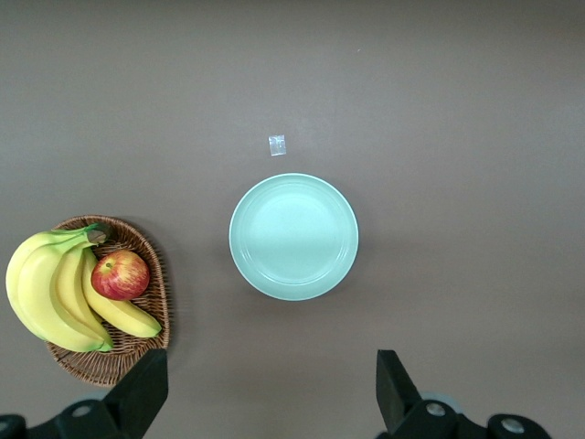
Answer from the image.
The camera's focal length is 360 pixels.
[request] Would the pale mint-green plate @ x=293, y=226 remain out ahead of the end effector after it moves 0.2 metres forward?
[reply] yes
